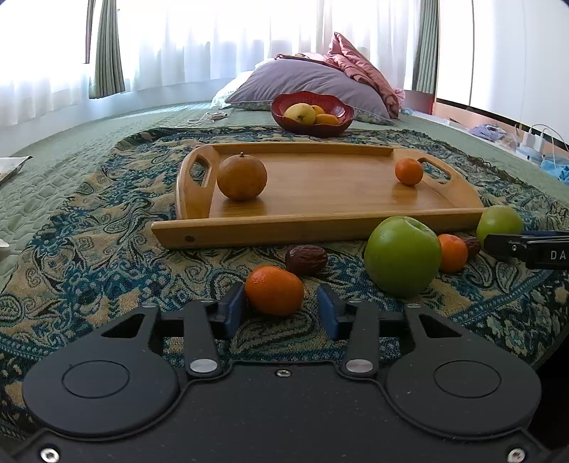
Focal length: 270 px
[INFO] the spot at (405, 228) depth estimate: 16.1 cm
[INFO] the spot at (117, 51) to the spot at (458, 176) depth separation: 83.3 cm
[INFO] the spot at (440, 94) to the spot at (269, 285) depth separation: 131.4 cm
